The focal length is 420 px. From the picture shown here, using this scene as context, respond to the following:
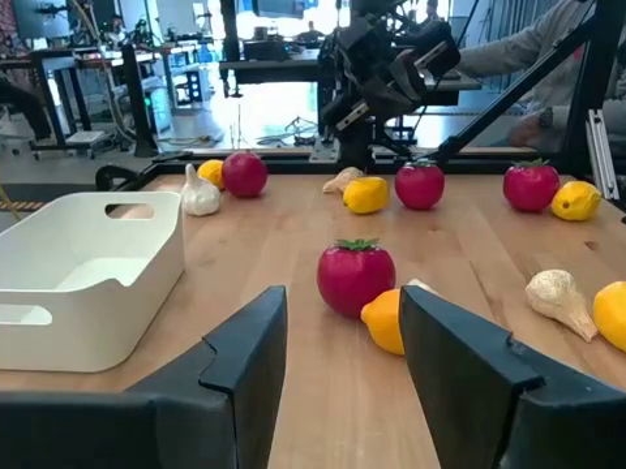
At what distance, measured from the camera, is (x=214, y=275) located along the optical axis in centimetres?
45.8

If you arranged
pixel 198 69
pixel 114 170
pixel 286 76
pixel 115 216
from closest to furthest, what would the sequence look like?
1. pixel 115 216
2. pixel 114 170
3. pixel 286 76
4. pixel 198 69

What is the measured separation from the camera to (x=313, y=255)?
49.0 centimetres

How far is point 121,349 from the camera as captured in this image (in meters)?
0.333

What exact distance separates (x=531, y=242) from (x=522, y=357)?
488 millimetres

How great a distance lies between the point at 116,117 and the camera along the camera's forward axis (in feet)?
14.977

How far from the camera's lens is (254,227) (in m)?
0.566

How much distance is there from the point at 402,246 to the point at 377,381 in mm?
218

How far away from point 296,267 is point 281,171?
337mm

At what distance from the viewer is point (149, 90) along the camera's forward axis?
459.1 centimetres

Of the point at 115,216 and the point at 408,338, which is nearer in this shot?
the point at 408,338

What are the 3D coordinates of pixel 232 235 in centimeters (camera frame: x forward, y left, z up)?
(54.8, 10.4, -0.1)

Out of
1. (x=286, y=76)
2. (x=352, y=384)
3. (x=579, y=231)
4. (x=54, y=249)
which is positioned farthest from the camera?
(x=286, y=76)

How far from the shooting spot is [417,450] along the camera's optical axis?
10.28 inches

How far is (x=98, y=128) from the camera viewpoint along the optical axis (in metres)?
4.646

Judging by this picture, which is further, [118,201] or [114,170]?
[114,170]

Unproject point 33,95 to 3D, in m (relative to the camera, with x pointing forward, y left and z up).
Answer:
(4.145, 2.798, 1.389)

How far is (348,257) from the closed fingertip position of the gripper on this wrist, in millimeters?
250

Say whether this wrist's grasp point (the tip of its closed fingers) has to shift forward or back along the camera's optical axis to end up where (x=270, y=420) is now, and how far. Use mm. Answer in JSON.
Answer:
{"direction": "back", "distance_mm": 25}

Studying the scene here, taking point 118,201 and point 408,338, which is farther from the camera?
point 118,201

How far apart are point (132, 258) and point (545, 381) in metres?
0.490

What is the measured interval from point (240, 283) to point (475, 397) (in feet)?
1.270

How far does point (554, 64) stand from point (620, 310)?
1.550 ft

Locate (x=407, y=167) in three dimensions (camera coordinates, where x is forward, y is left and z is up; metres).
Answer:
(0.593, -0.132, 0.094)

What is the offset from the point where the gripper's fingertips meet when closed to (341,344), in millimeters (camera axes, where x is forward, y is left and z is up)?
(243, -15, -72)

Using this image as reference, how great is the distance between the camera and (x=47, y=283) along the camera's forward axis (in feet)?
1.388

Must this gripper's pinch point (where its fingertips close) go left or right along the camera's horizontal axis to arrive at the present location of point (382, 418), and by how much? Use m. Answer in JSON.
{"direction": "right", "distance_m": 0.039}
